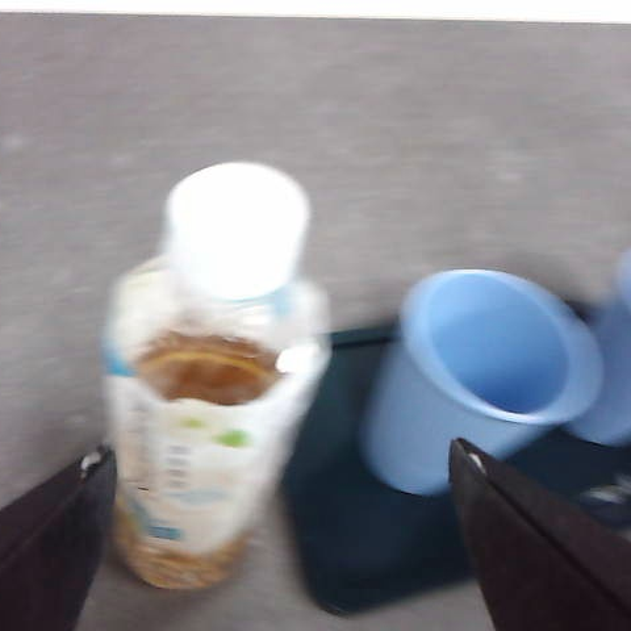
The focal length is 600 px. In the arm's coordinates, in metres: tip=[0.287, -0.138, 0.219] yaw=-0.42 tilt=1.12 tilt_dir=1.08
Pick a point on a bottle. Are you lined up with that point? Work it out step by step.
Bottle: pixel (217, 347)
Going straight down, the gripper lands: below the image
Error right in the image ~ -0.017 m
Error up in the image ~ 0.040 m
Image right, in the arm's axes = (cos(yaw), sin(yaw)) = (cos(-0.42), sin(-0.42)) = (0.913, -0.408)
Image up, in the arm's axes = (-sin(yaw), cos(yaw)) = (0.408, 0.913)
Move = error right * image right + error up * image up = -0.017 * (0.913, -0.408) + 0.040 * (0.408, 0.913) = (0.001, 0.043) m
Target = tip + move = (0.287, -0.138) + (0.001, 0.043) = (0.288, -0.095) m
Distance to move = sqrt(0.001**2 + 0.043**2) = 0.043 m
Lined up (within 0.02 m)? 0.043 >= 0.02, so no
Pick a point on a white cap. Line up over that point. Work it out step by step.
White cap: pixel (238, 216)
Going straight down, the gripper lands: below the image
Error right in the image ~ -0.015 m
Error up in the image ~ 0.049 m
Image right, in the arm's axes = (cos(yaw), sin(yaw)) = (cos(-0.42), sin(-0.42)) = (0.913, -0.408)
Image up, in the arm's axes = (-sin(yaw), cos(yaw)) = (0.408, 0.913)
Move = error right * image right + error up * image up = -0.015 * (0.913, -0.408) + 0.049 * (0.408, 0.913) = (0.006, 0.051) m
Target = tip + move = (0.287, -0.138) + (0.006, 0.051) = (0.293, -0.087) m
Distance to move = sqrt(0.006**2 + 0.051**2) = 0.051 m
Already lined up (within 0.02 m)? 0.051 >= 0.02, so no
